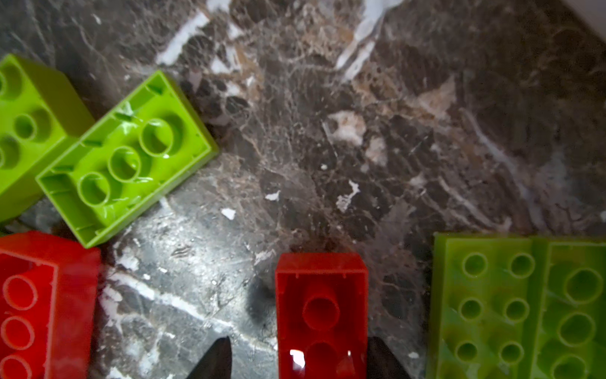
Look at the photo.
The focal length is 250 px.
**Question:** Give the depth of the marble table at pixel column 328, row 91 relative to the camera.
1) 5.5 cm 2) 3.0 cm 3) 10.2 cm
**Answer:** 3

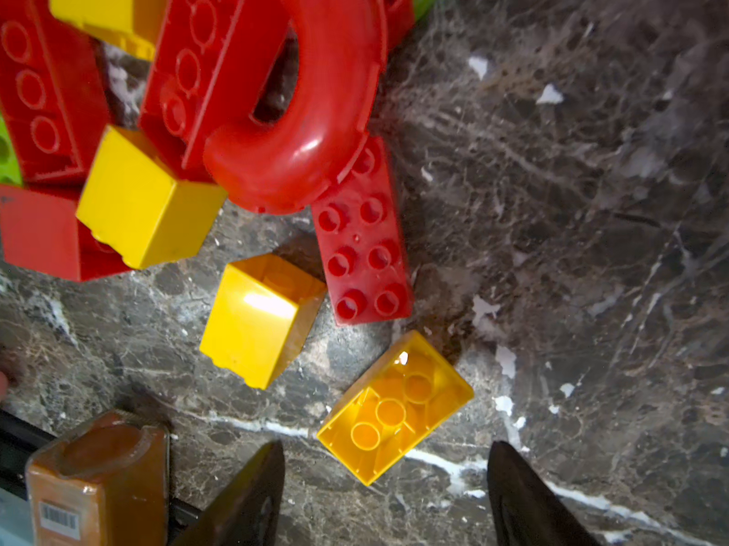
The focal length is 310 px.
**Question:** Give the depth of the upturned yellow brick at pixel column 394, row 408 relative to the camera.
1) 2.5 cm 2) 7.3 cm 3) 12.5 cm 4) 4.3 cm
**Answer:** 3

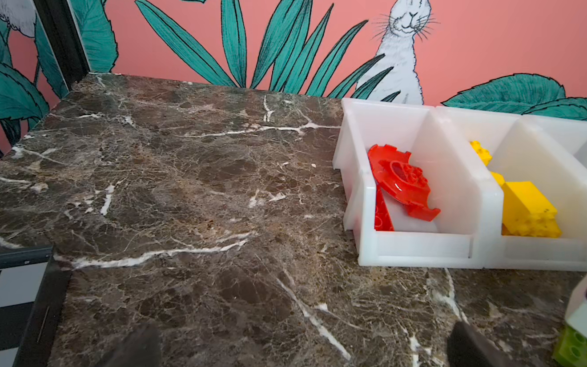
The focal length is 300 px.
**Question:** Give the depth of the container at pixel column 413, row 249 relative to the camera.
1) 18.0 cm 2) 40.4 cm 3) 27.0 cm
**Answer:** 3

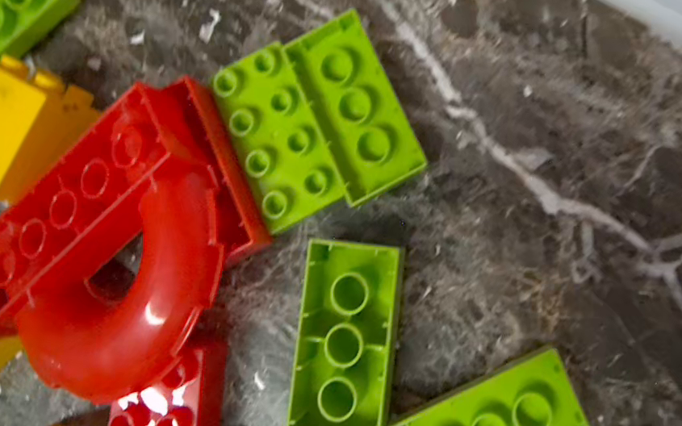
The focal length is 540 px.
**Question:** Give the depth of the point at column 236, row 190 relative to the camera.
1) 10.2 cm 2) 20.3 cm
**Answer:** 2

